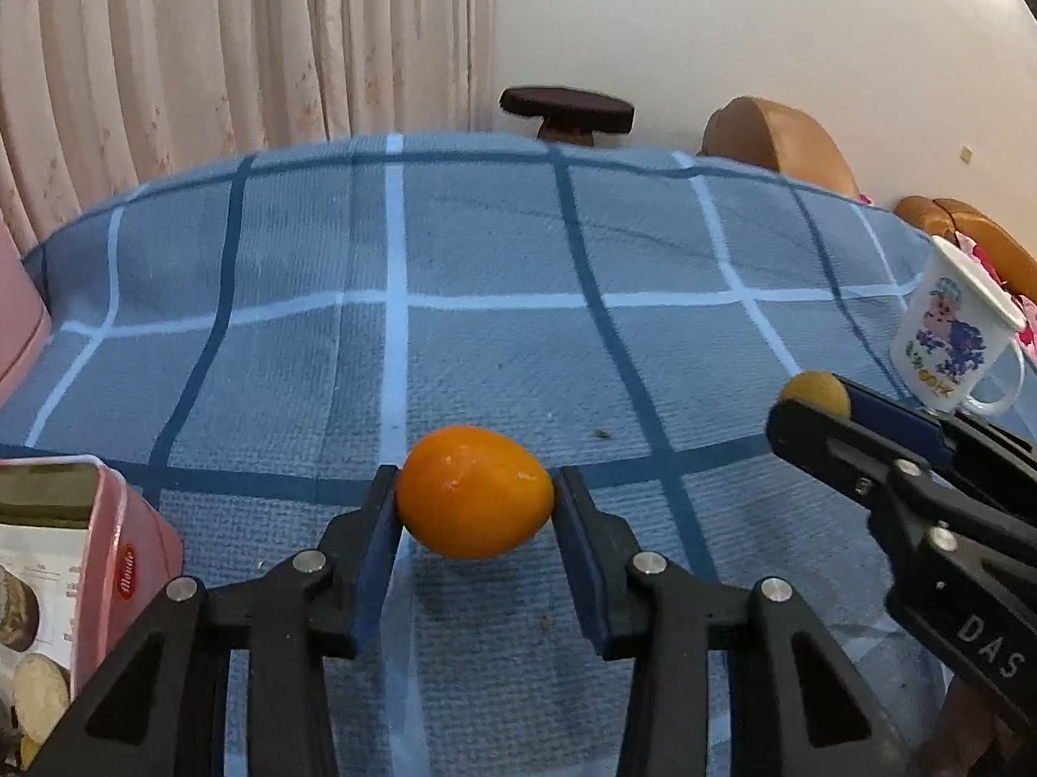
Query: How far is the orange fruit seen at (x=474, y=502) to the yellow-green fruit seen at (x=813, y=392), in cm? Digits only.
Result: 10.7
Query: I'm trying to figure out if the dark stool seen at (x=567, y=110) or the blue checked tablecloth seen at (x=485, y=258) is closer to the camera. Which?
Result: blue checked tablecloth
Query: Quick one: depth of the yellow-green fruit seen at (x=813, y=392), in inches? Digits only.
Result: 4.2
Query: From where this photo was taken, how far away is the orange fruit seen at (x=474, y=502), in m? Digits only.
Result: 0.097
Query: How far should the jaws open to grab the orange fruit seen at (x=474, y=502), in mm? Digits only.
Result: 36
